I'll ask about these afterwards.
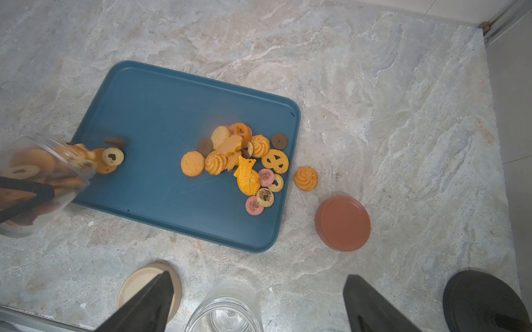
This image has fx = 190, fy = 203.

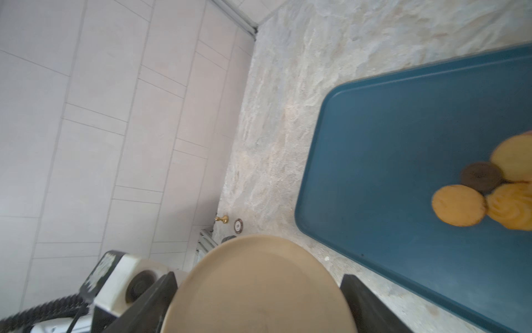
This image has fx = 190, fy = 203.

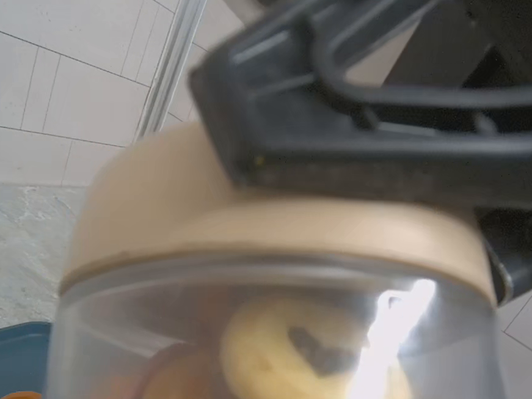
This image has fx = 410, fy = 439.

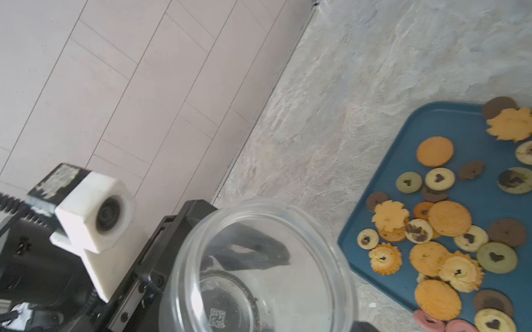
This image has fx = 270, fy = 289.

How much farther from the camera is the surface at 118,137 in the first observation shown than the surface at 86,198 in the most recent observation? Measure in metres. 0.208 meters
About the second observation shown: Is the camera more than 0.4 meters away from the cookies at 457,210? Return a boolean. false
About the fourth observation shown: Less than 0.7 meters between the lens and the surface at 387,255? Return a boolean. true
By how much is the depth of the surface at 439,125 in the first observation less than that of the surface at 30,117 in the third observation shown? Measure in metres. 0.258 meters
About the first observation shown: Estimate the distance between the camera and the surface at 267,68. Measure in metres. 0.406 meters
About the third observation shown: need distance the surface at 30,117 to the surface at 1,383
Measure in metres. 0.436 meters
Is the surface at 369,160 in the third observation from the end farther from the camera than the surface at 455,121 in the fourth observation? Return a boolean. false
